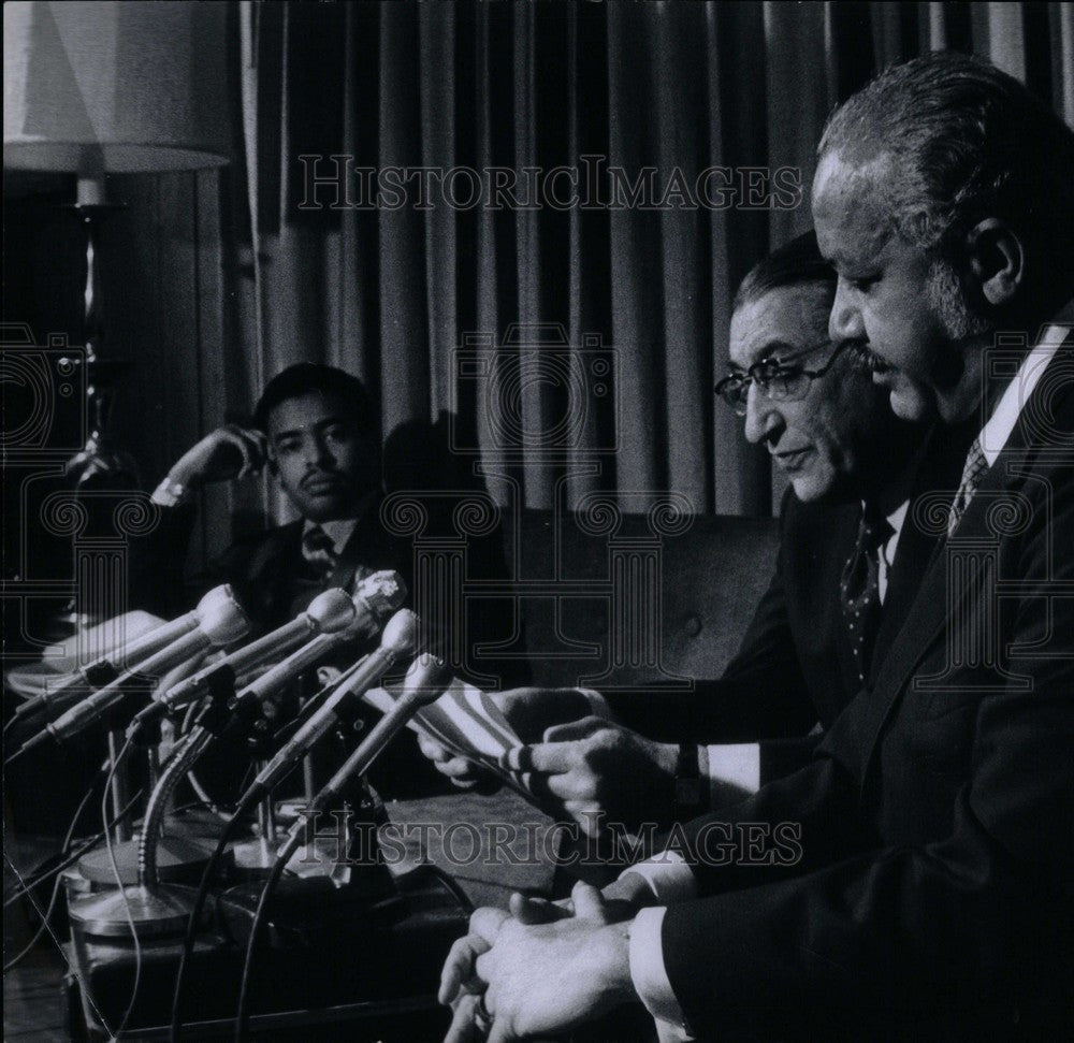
Which is closer to where the photo was taken from, the eyeglasses located at (774, 379) or the white shirt cuff located at (653, 967)?
a) the eyeglasses b) the white shirt cuff

b) the white shirt cuff

From this vantage point, how far off is the microphone located at (168, 657)?
a) 2.6 m b) 1.7 m c) 1.1 m

b) 1.7 m

What distance is there between the microphone located at (168, 657) and the spot at pixel (1070, 415)?
a) 0.4 m b) 0.8 m

b) 0.8 m

